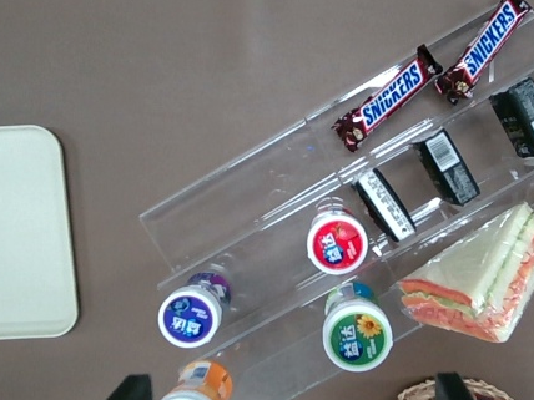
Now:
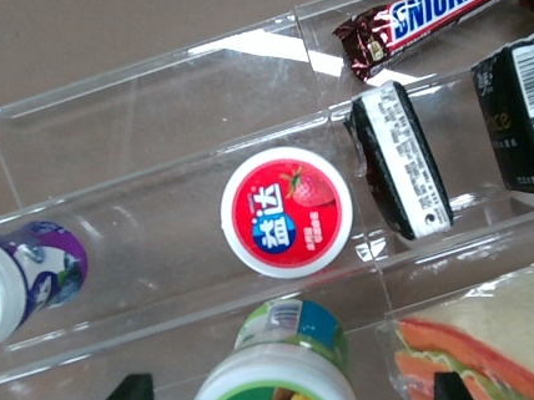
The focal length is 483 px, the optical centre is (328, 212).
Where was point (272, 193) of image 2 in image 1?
[329, 237]
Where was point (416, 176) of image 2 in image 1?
[393, 211]
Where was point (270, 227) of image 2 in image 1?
[331, 252]
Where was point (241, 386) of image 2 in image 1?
[341, 317]
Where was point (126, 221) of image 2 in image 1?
[231, 261]
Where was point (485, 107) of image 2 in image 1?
[422, 163]
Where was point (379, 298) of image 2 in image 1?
[388, 274]
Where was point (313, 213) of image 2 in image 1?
[349, 242]
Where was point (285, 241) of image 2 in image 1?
[339, 257]
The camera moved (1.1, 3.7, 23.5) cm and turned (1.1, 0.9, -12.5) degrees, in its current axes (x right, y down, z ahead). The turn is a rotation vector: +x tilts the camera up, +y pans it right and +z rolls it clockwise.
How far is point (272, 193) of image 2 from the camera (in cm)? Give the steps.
Match in image 1: (329, 237)
Lens distortion: small
Without the rotation = (329, 237) rotated by (-1.1, -0.9, 12.5) degrees = (315, 245)
Parallax in y = 245 - 193 = 52 px
Pixels from centre = 245 - 212 = 33 px
Depth = (focal length * move down - pixels from centre * move ahead) / parallax = (483 * 3.7 - 33 * 23.5) / 52 = (1787.1 - 775.5) / 52 = 1011.6 / 52 = 19.5 cm
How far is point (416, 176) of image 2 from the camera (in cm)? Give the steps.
Match in image 1: (393, 211)
Lens distortion: small
Without the rotation = (393, 211) rotated by (-1.1, -0.9, 12.5) degrees = (383, 233)
Parallax in y = 233 - 176 = 57 px
Pixels from centre = 233 - 212 = 21 px
Depth = (focal length * move down - pixels from centre * move ahead) / parallax = (483 * 3.7 - 21 * 23.5) / 57 = (1787.1 - 493.5) / 57 = 1293.6 / 57 = 22.7 cm
